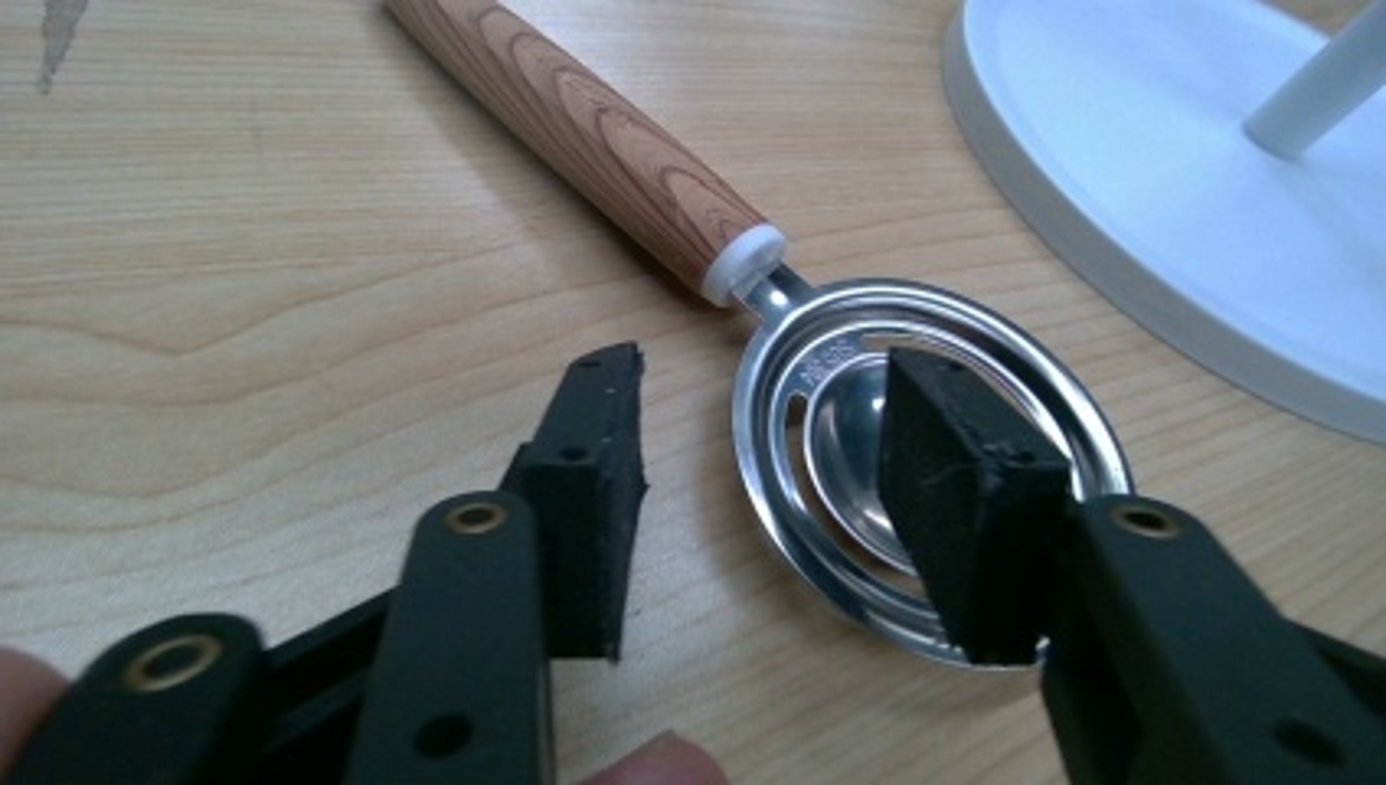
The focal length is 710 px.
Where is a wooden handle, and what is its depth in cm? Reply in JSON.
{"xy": [583, 139], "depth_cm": 13.7}
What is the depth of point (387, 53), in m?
0.162
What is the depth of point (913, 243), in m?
0.168
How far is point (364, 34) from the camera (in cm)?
16.3
